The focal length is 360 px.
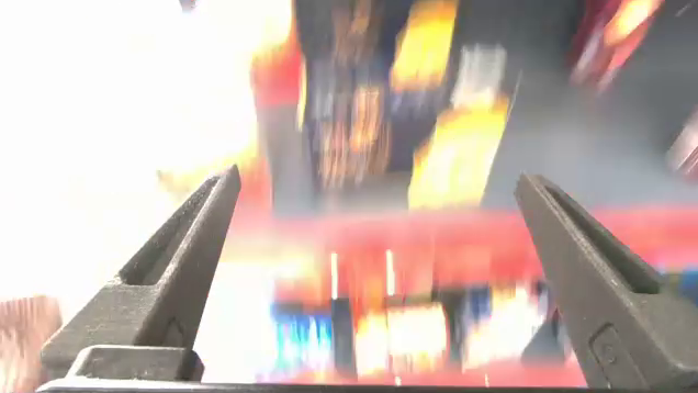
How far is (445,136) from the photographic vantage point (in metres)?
0.291

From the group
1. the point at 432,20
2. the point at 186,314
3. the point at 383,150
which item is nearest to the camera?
the point at 186,314

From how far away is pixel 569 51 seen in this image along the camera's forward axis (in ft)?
1.646

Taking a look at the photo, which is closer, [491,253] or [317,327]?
[491,253]

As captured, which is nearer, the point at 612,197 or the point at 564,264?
the point at 564,264

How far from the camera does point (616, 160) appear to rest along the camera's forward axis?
1.224 feet

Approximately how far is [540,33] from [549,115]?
0.140 meters

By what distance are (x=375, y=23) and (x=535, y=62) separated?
0.243m

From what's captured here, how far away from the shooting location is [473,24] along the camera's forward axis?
1.586ft

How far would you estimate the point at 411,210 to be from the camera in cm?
32.7

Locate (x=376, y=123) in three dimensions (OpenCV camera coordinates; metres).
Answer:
(0.022, -0.055, 0.275)

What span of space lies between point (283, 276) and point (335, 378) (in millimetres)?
328

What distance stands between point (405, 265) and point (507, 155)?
6.51 inches

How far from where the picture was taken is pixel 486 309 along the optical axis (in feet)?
1.758

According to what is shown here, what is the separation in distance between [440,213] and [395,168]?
0.060 metres

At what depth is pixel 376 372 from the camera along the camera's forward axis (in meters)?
0.574

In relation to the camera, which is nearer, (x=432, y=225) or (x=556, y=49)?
(x=432, y=225)

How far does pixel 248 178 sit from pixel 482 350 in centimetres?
47.7

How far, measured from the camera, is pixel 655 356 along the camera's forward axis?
2.43 inches

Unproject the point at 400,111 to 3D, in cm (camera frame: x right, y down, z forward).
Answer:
(3.8, -6.3, 26.9)

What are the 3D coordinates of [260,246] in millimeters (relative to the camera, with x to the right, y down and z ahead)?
(-73, 42, 307)

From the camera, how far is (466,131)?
11.40 inches

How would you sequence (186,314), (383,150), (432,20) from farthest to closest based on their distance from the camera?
(432,20), (383,150), (186,314)
